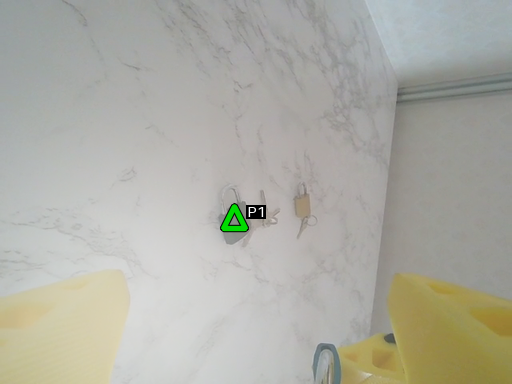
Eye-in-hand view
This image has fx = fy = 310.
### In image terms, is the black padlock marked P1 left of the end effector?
yes

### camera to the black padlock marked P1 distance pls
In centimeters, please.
27.6

